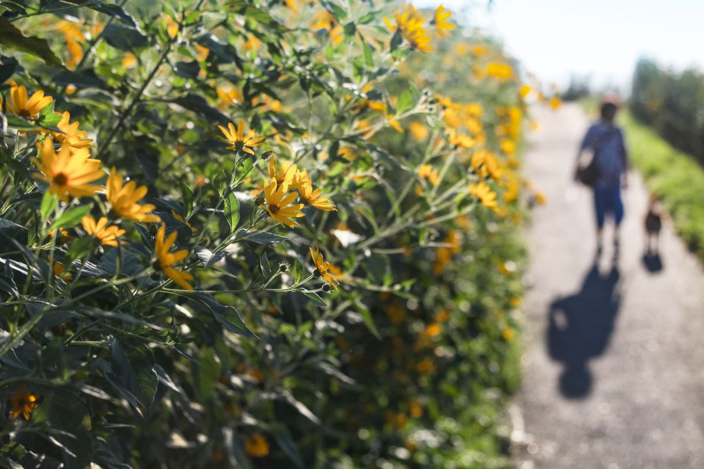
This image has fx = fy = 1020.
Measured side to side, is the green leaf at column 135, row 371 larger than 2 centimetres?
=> Yes
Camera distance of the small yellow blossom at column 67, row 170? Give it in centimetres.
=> 101 centimetres
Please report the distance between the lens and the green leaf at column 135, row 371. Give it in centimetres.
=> 107 centimetres
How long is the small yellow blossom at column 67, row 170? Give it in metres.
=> 0.08 metres
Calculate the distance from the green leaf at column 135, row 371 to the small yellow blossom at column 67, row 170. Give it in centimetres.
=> 22 centimetres
